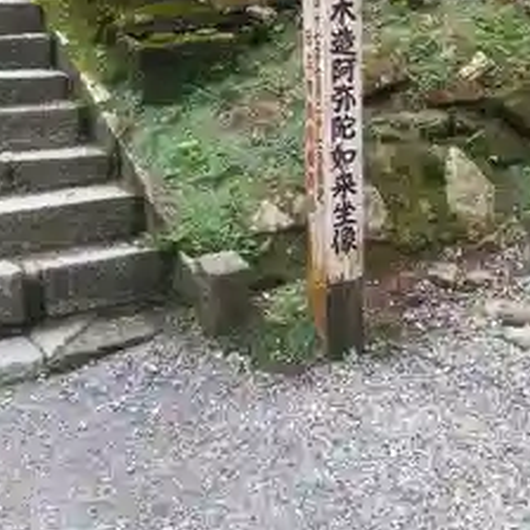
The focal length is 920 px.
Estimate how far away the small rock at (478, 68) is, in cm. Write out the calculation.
Edges: (485, 53), (460, 78)
Real size ≈ 16.8 cm
Size in the image = √((485 - 460)² + (78 - 53)²) = 35 px
Depth = focal length · real size / size in the image = 920 · 16.8 / 35 = 441.6 cm
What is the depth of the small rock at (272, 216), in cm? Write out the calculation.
Edges: (251, 222), (294, 222)
Real size ≈ 17.0 cm
Size in the image = 294 - 251 = 43 px
Depth = focal length · real size / size in the image = 920 · 17.0 / 43 = 363.7 cm
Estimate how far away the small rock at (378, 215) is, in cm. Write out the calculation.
Edges: (373, 185), (374, 239)
Real size ≈ 22.5 cm
Size in the image = √((374 - 373)² + (239 - 185)²) = 54 px
Depth = focal length · real size / size in the image = 920 · 22.5 / 54 = 383.3 cm
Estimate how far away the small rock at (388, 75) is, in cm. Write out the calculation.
Edges: (379, 48), (379, 99)
Real size ≈ 23.7 cm
Size in the image = 99 - 48 = 51 px
Depth = focal length · real size / size in the image = 920 · 23.7 / 51 = 427.5 cm
